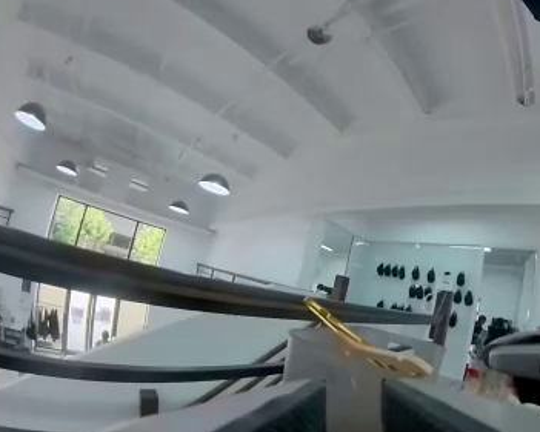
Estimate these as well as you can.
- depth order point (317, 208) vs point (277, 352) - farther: point (317, 208)
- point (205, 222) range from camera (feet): 23.2
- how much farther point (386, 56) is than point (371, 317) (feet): 3.8
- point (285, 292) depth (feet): 2.2
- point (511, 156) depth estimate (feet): 4.7
